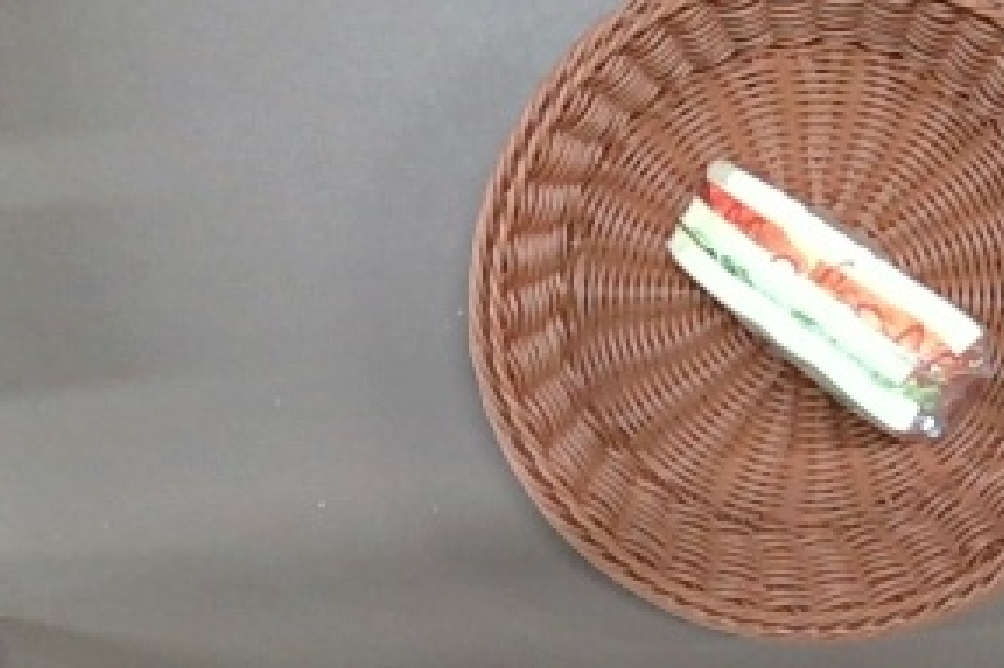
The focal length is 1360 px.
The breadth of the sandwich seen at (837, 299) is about 5.3 centimeters.
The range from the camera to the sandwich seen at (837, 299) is 52.6 centimeters.
